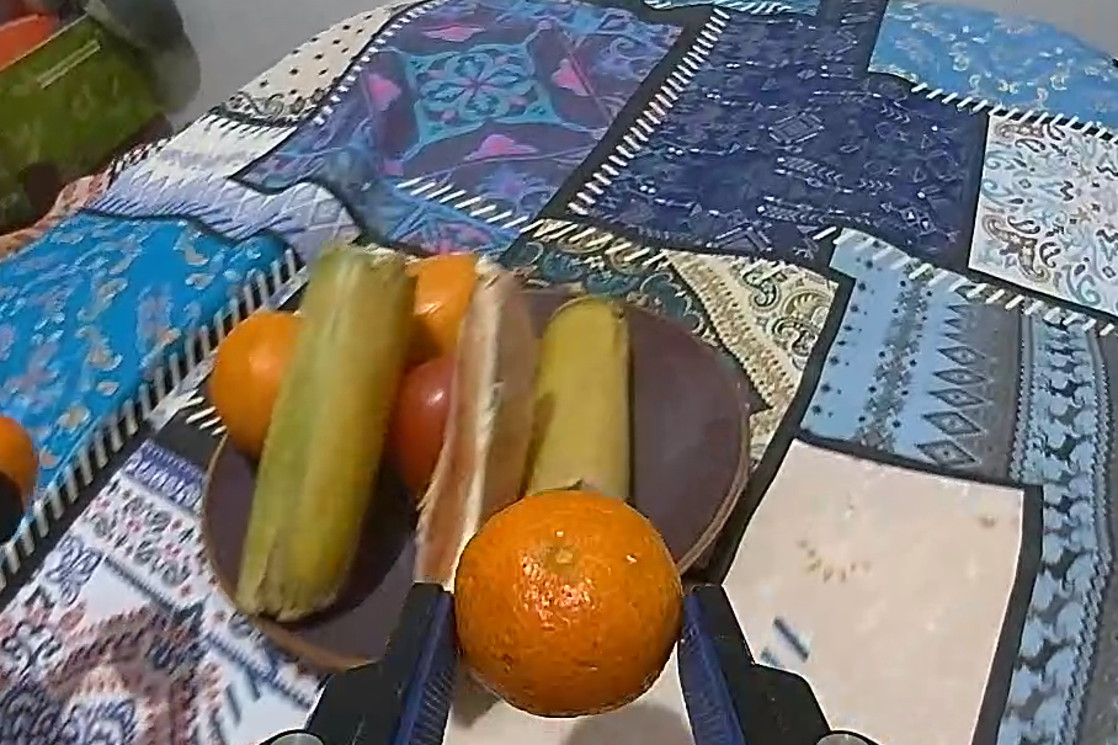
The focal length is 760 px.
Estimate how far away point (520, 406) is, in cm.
20.5
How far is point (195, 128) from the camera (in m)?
0.470
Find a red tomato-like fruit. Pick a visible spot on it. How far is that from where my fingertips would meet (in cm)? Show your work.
Where the fingertips would meet: at (566, 635), depth ≈ 12.9 cm
Red tomato-like fruit: at (421, 413), depth ≈ 23.4 cm
Ahead = object depth − fingertip depth = 23.4 − 12.9 = 10.5 cm
Right of the fingertips ≈ -4.4 cm
Down from the fingertips ≈ -4.0 cm
Distance = √(ahead² + right² + down²) = √(10.5² + (-4.4)² + (-4.0)²) = 12.1 cm
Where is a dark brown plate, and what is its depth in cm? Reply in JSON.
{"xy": [688, 395], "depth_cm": 26.8}
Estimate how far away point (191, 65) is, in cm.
137.0
